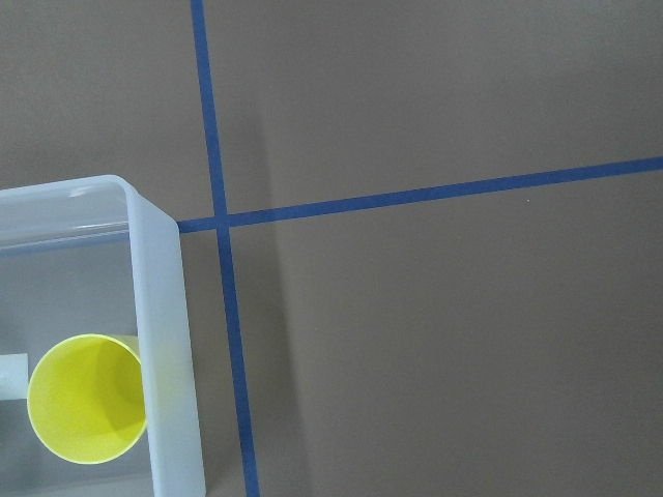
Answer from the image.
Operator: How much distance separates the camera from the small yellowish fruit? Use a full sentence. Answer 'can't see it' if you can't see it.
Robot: can't see it
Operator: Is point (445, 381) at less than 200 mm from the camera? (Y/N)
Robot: N
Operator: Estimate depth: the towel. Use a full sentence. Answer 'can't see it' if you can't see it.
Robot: can't see it
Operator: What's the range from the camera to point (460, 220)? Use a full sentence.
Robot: The distance between the camera and point (460, 220) comes out to 378 mm.
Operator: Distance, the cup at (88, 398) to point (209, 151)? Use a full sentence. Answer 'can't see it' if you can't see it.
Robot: distance from the cup at (88, 398) to point (209, 151) is roughly 204 mm
